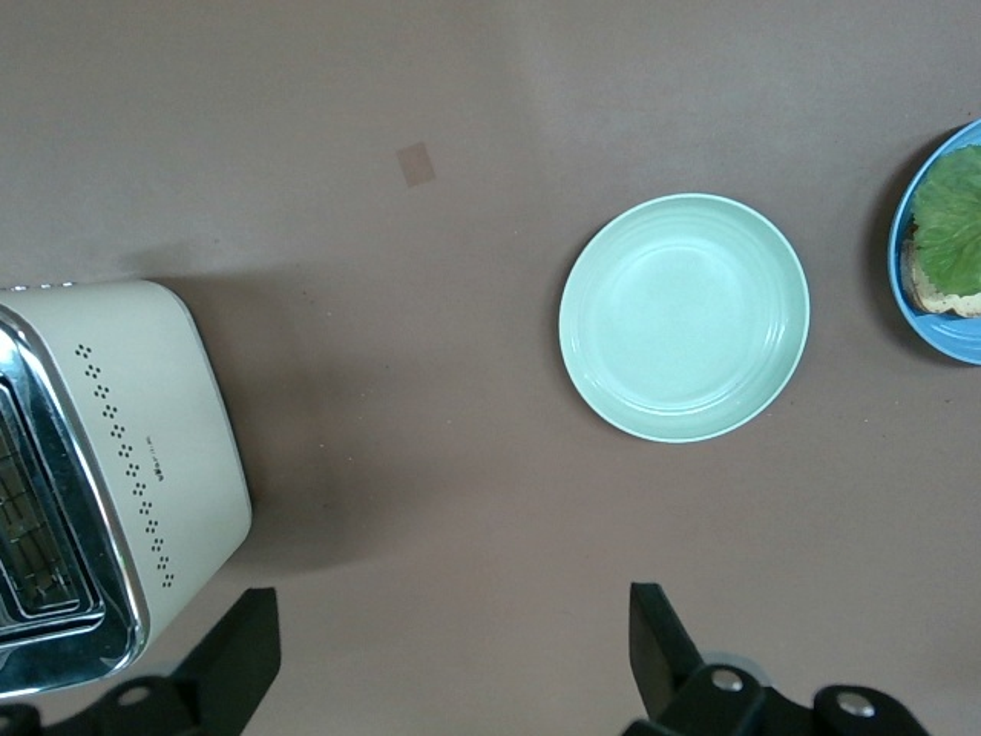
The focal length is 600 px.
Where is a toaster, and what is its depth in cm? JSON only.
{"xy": [109, 476], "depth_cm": 35.5}
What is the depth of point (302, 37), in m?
0.452
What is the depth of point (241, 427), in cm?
52.2
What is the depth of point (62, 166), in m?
0.476
